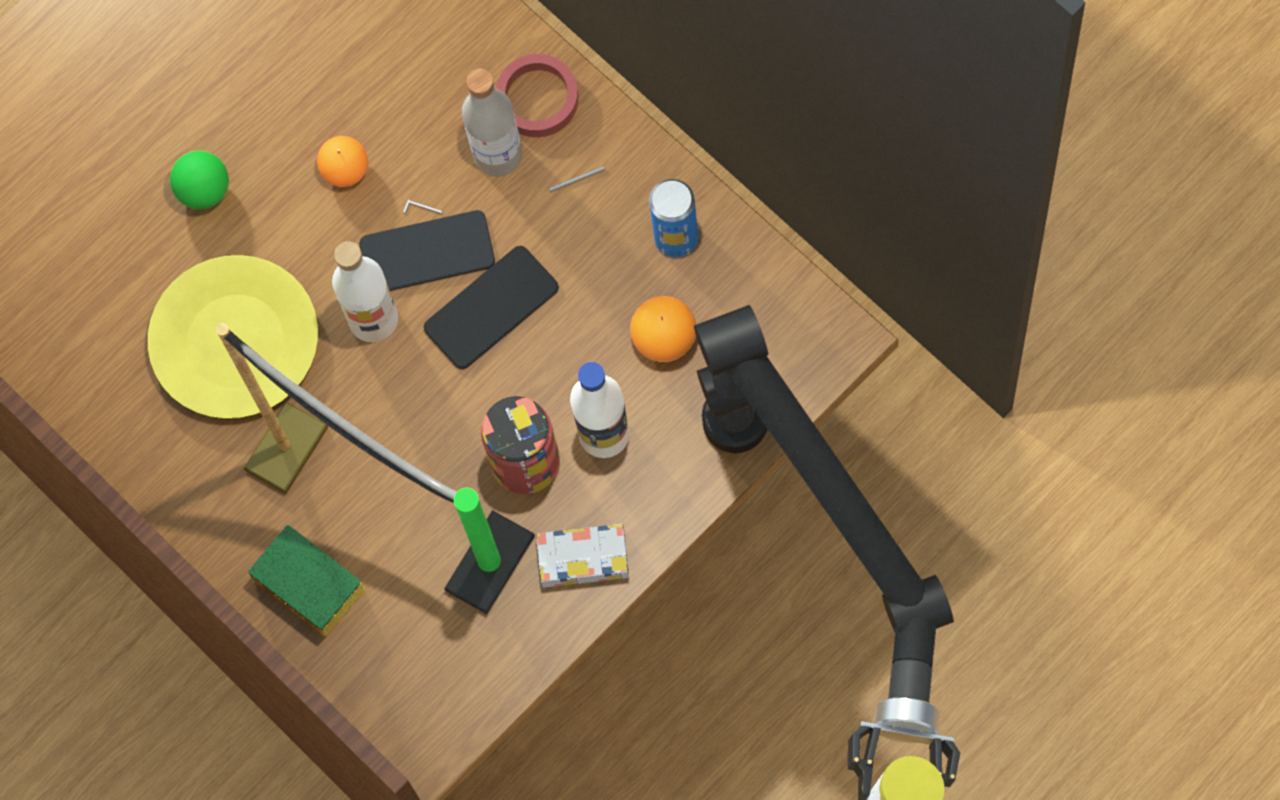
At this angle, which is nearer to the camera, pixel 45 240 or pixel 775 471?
pixel 45 240

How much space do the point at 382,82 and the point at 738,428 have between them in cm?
63.6

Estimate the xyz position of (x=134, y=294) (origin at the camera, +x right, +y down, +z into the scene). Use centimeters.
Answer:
(-60.9, -12.7, 410.7)

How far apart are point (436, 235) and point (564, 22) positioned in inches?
42.55

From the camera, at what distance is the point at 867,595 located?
483.3 centimetres

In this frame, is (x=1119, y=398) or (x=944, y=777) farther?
(x=1119, y=398)

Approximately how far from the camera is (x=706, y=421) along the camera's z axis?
13.076 ft

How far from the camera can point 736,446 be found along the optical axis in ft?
13.053

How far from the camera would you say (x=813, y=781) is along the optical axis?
475.9 centimetres

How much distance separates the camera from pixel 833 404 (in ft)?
13.196

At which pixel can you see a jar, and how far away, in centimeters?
(520,445), 387.6 centimeters

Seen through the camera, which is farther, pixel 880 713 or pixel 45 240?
pixel 45 240

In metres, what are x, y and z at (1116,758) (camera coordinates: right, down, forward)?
(0.664, 0.499, 4.746)

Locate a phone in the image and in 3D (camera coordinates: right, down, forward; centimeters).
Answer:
[431, 249], at (-25.1, -18.1, 409.5)

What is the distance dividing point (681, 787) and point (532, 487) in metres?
0.920

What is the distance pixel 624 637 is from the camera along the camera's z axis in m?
4.834

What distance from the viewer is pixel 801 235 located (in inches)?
196.41

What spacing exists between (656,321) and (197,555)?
0.606 m

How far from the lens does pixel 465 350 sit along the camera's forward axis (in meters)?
4.055
